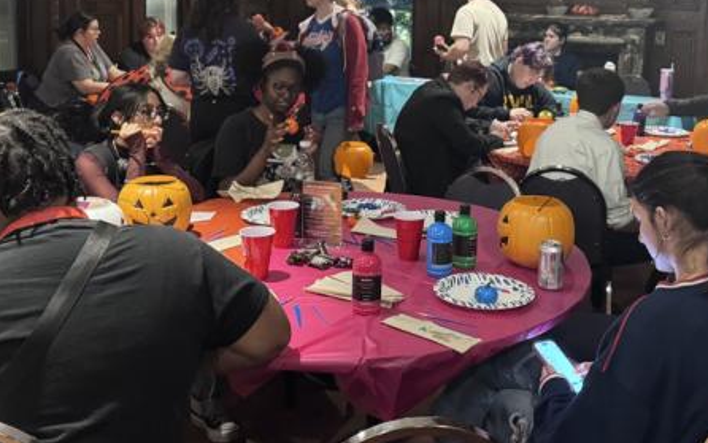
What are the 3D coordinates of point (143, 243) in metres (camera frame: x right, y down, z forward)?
(-0.35, 0.04, 1.69)

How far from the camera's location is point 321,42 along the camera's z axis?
579cm

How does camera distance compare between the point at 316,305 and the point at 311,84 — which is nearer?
the point at 316,305

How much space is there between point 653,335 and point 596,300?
7.34 feet

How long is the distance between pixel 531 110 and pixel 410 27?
440cm

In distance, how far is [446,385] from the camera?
96.0 inches

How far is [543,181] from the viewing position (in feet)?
12.0

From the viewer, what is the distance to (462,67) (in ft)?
15.6

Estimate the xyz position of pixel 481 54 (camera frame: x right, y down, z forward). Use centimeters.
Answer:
(94, -123, 740)

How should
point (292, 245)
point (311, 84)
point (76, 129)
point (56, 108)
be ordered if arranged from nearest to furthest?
point (292, 245)
point (76, 129)
point (311, 84)
point (56, 108)

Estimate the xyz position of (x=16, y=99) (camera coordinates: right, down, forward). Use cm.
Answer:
(-226, -82, 685)

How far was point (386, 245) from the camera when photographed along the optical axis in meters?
3.06

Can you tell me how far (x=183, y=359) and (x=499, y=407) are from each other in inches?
37.8

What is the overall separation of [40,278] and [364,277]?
974mm

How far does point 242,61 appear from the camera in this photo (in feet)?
16.2

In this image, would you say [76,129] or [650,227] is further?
[76,129]

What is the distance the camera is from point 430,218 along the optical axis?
3292 mm

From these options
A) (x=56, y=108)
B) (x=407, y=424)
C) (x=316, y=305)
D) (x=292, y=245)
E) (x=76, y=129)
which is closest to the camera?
(x=407, y=424)

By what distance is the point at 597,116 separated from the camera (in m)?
4.11

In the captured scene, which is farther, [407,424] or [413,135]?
[413,135]

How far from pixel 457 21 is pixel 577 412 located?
5.76m

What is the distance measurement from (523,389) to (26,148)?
4.37ft

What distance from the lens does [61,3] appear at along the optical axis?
7.76m
